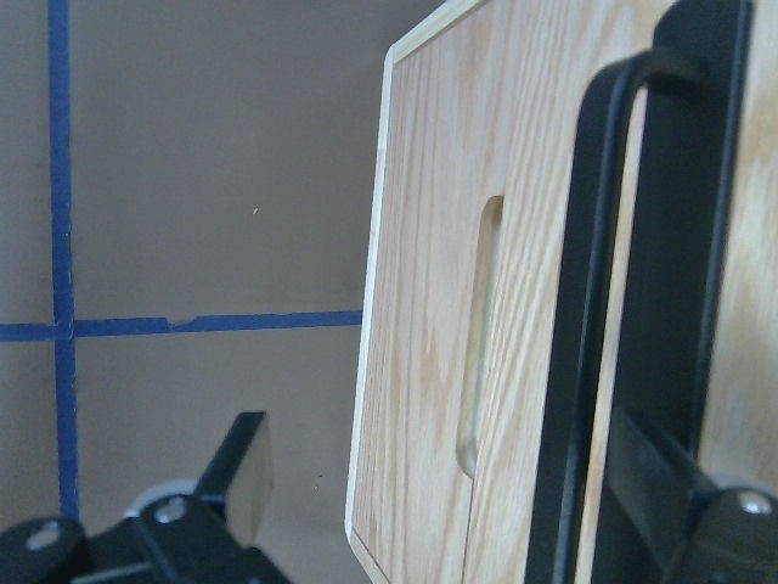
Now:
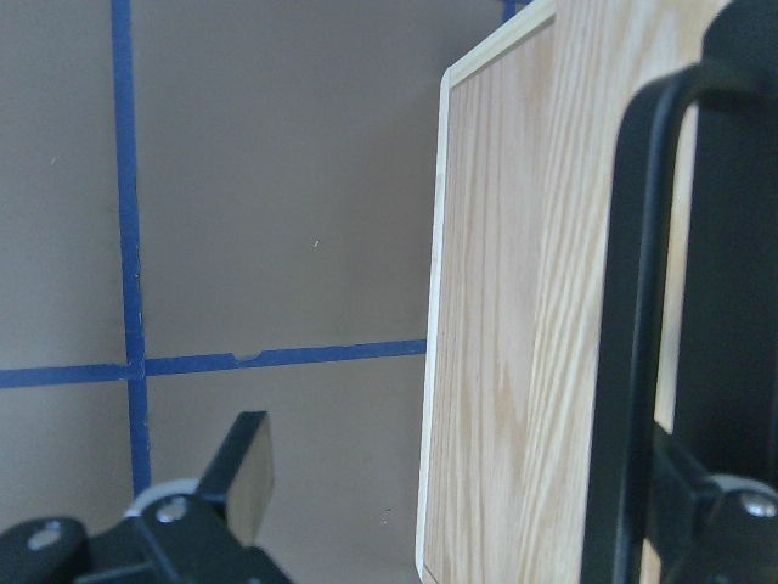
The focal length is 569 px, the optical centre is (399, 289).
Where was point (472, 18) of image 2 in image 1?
out of view
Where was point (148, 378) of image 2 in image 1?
[77, 340]
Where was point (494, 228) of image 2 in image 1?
[427, 200]
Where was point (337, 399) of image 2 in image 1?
[271, 366]
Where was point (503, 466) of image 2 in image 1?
[428, 427]
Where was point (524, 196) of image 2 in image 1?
[455, 169]
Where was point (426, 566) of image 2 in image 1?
[354, 528]
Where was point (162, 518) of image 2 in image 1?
on the gripper
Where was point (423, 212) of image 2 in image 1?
[363, 185]
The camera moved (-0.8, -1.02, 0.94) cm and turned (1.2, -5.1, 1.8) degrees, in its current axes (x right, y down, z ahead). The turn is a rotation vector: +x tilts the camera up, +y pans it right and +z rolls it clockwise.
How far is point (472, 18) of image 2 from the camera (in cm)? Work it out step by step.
Same point in image 1: out of view, so can't triangulate
Estimated depth ≈ 36.6 cm
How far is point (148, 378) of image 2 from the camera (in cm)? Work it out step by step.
Same point in image 1: (77, 340)
Lens distortion: small
With the camera's turn undone = (77, 340) rotated by (-1.2, 5.1, -1.8) degrees = (142, 358)
Disparity in y = 358 − 378 = -20 px
Pixels from centre = 358 − 289 = 69 px
Depth = (focal length × move down − pixels from centre × move ahead) ÷ disparity = (569 × (-1.02) − 69 × 0.94) ÷ (-20) = (-580.38 − 64.86) ÷ (-20) = -645.24 ÷ (-20) = 32.3 cm
